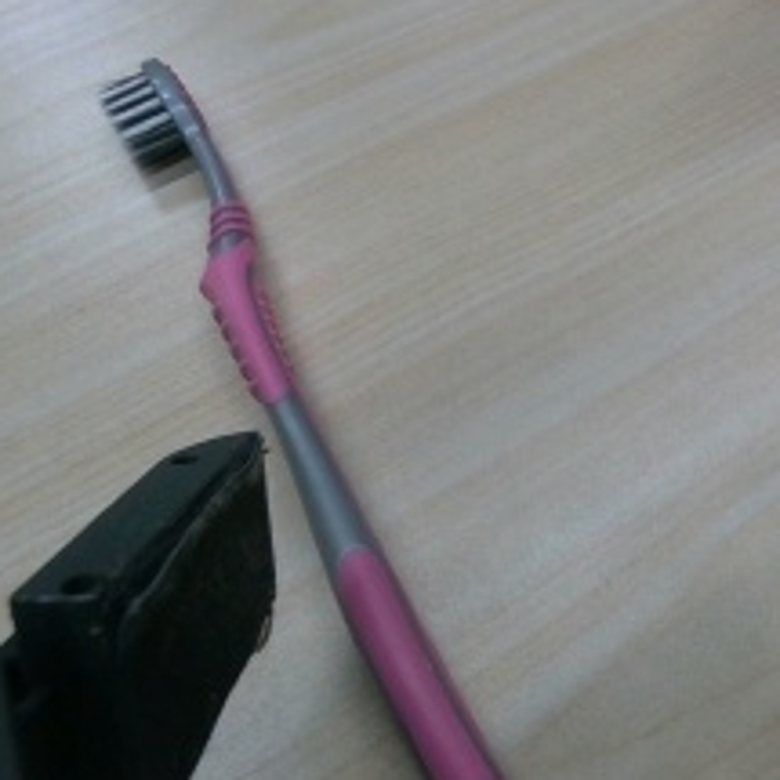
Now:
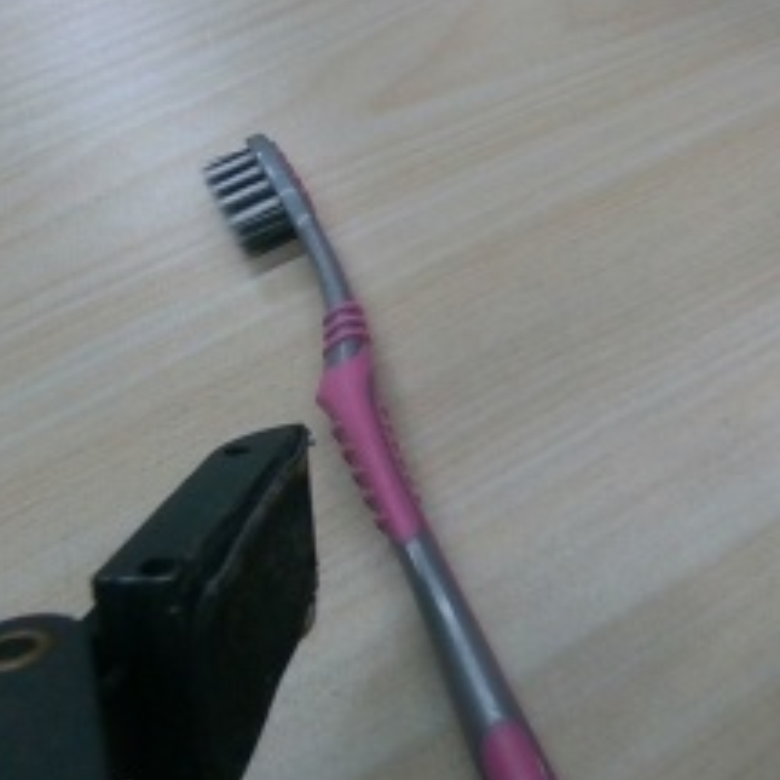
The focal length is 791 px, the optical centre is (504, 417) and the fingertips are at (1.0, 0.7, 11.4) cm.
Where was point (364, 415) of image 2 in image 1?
[242, 296]
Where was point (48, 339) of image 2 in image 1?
out of view
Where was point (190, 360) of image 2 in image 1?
[85, 267]
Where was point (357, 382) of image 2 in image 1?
[237, 270]
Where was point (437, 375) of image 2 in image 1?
[322, 269]
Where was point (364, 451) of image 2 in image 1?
[240, 327]
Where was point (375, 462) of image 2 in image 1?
[249, 335]
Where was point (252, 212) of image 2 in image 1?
[144, 126]
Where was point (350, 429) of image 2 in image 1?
[227, 309]
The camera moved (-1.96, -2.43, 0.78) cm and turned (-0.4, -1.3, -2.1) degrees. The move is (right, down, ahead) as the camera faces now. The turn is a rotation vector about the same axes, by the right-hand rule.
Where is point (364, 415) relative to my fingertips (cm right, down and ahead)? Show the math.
In image 1: (242, 296)
Lens distortion: small
With the camera's turn undone = (242, 296) rotated by (0.4, 1.3, 2.1) degrees = (266, 282)
Disparity in y = 282 − 415 = -133 px
Pixels from centre = 282 − 417 = -135 px
Depth = (focal length × move down − pixels from centre × move ahead) ÷ disparity = (791 × (-2.43) − (-135) × 0.78) ÷ (-133) = (-1922.13 − (-105.3)) ÷ (-133) = -1816.83 ÷ (-133) = 13.7 cm
Right of the camera = (x − centre x) × depth ÷ focal length = (364 − 504) × 13.7 ÷ 791 = -2.4 cm
Down from the camera = (y − centre y) × depth ÷ focal length = (415 − 417) × 13.7 ÷ 791 = 0.0 cm
Offset = (right, down, depth) − fingertips = (-2.4, 0.0, 13.7) − (1.0, 0.7, 11.4) = (-3.4, -0.7, 2.3) cm
Would closing now pinch that exact spot? no
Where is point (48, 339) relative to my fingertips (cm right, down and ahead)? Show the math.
In image 1: out of view, so can't triangulate
Estimated depth ≈ 16.2 cm
Right of the camera = (x − centre x) × depth ÷ focal length = (48 − 504) × 16.2 ÷ 791 = -9.3 cm
Down from the camera = (y − centre y) × depth ÷ focal length = (339 − 417) × 16.2 ÷ 791 = -1.6 cm
Offset = (right, down, depth) − fingertips = (-9.3, -1.6, 16.2) − (1.0, 0.7, 11.4) = (-10.3, -2.3, 4.8) cm
Would closing now pinch that exact spot? no
